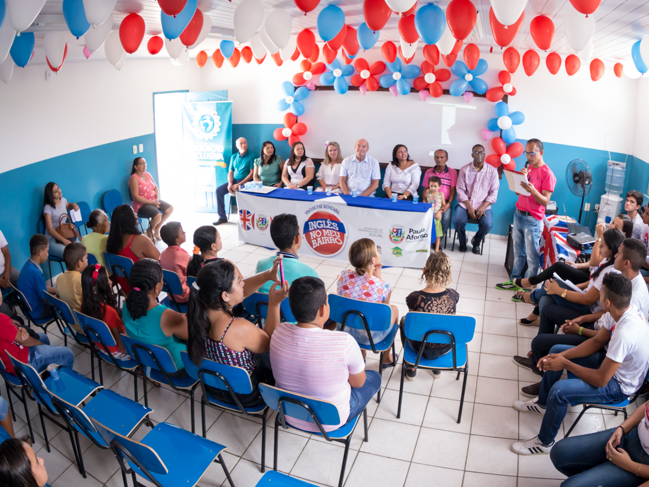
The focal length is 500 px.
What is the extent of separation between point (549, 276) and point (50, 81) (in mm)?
6383

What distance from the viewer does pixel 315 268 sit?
21.7 ft

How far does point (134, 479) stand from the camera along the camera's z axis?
9.44 feet

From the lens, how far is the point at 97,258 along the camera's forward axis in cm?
534

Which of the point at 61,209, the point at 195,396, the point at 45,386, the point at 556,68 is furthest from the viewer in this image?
the point at 61,209

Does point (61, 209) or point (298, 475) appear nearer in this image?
point (298, 475)

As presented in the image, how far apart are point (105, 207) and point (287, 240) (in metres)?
4.49

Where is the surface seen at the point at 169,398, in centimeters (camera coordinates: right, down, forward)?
(-117, 120, 407)

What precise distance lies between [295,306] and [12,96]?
5153 mm

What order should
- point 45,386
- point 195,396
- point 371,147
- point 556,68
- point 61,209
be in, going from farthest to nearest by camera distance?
point 371,147 > point 61,209 > point 556,68 > point 195,396 > point 45,386

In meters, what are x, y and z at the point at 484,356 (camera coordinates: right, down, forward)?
(1.45, 1.02, 4.39)

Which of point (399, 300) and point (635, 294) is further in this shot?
point (399, 300)

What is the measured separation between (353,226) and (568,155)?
3637 millimetres

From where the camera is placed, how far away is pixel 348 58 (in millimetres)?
7799

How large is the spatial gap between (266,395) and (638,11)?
3517 mm

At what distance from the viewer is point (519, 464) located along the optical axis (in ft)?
10.4

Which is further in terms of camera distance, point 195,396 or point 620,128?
point 620,128

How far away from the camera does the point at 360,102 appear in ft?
26.9

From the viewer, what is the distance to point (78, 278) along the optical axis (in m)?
4.22

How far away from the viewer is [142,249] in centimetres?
503

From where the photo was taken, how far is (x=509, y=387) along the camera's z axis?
3.94 m

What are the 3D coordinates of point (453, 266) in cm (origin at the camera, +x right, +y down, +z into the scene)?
(175, 31, 659)

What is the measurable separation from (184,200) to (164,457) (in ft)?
24.9
